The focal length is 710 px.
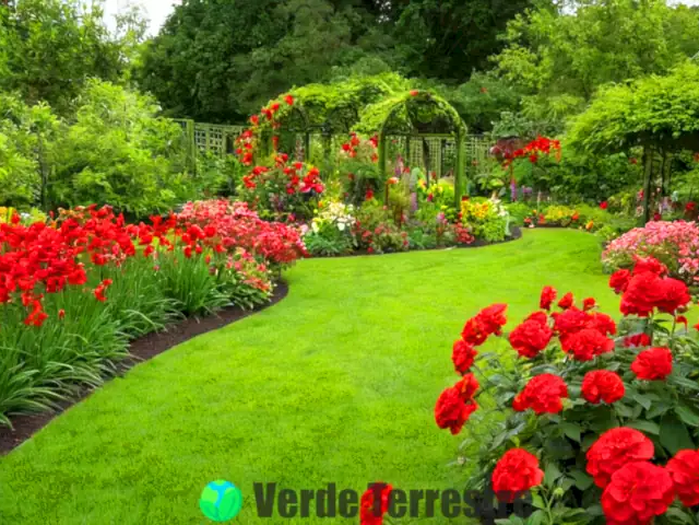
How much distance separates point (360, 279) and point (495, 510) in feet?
18.3

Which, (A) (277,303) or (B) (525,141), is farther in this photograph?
(B) (525,141)

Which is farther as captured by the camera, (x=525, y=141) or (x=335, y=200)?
(x=525, y=141)

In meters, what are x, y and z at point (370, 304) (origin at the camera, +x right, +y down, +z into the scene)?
(0.21, 0.41, 6.94)

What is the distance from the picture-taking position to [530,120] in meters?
19.0

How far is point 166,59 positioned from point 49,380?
25.7m

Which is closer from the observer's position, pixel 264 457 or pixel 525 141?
pixel 264 457

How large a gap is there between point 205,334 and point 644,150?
7075mm

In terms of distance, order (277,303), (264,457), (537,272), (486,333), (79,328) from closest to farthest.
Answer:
(486,333)
(264,457)
(79,328)
(277,303)
(537,272)

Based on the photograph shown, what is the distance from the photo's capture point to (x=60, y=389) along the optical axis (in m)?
4.39

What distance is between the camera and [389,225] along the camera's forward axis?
10.8m

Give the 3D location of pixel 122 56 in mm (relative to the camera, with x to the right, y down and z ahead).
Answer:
(-4205, -3823, 13343)

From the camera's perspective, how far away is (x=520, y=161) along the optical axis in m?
16.6

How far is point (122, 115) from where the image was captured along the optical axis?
12.4 metres

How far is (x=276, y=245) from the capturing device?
24.4 ft

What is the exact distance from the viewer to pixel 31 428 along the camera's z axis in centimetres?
397

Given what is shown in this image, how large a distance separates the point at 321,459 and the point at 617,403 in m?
1.66

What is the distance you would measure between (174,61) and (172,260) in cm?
2328

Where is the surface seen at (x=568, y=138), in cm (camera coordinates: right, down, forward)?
(305, -172, 985)

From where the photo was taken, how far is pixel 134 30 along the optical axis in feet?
44.9

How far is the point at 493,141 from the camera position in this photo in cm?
1859

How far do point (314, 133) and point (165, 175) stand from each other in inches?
142

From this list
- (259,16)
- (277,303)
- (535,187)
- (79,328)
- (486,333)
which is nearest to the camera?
(486,333)
